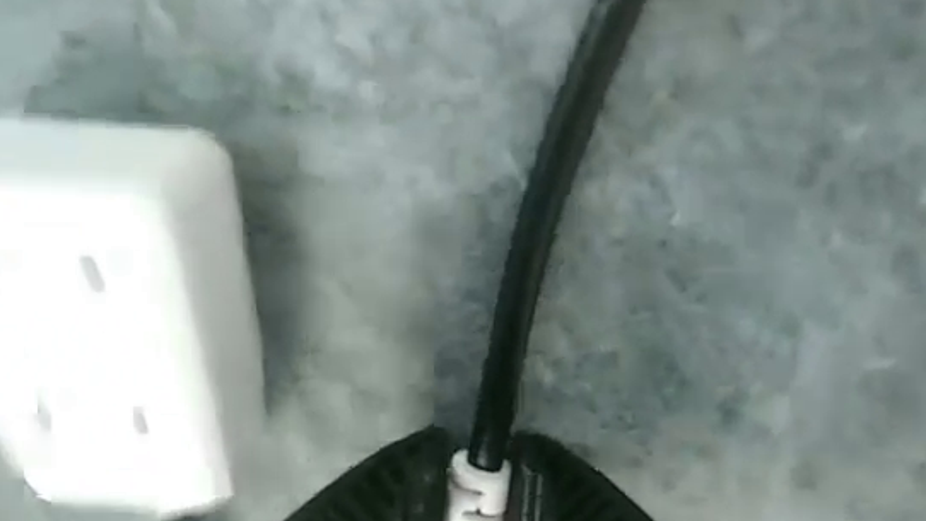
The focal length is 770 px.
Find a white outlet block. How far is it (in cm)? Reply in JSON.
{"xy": [115, 349], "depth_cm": 9.6}
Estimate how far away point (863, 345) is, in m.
0.12
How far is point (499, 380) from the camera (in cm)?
11.6
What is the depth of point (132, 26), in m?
0.10
